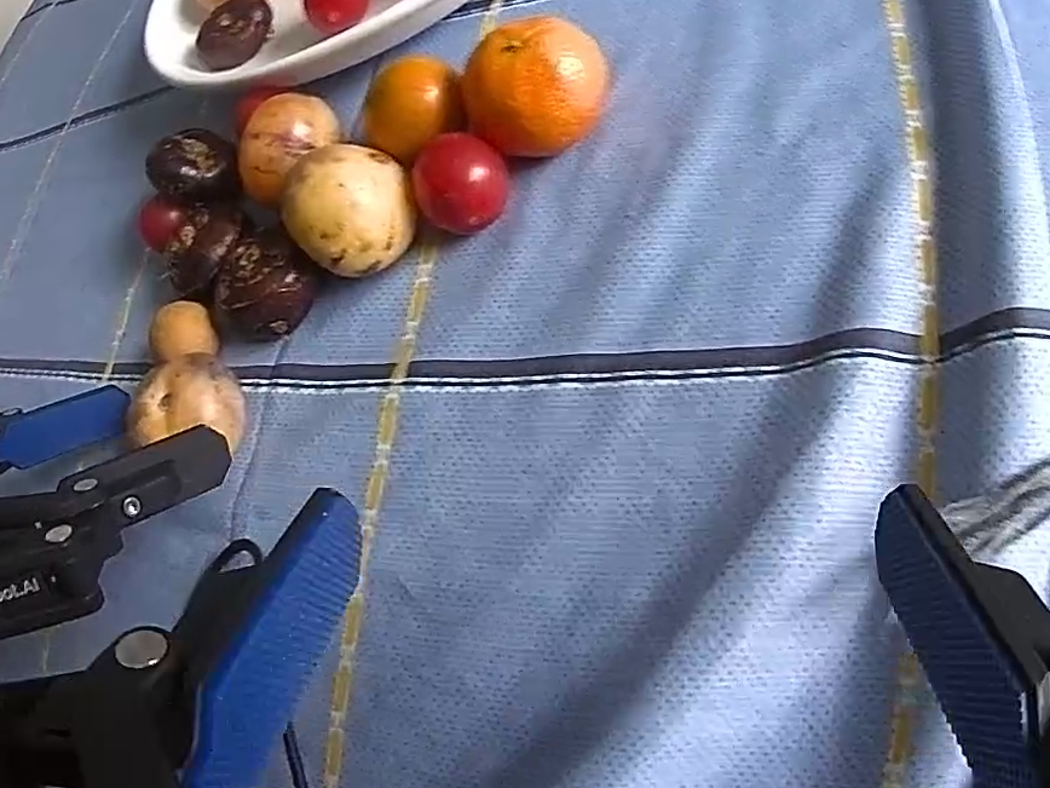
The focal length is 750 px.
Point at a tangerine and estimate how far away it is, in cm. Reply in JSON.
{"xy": [540, 74], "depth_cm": 21.7}
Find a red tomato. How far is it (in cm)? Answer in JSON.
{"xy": [459, 178], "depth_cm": 22.0}
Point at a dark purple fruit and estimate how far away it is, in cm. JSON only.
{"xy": [196, 167], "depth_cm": 25.4}
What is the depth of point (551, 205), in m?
0.237
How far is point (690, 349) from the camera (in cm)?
20.2
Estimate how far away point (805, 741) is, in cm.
14.6
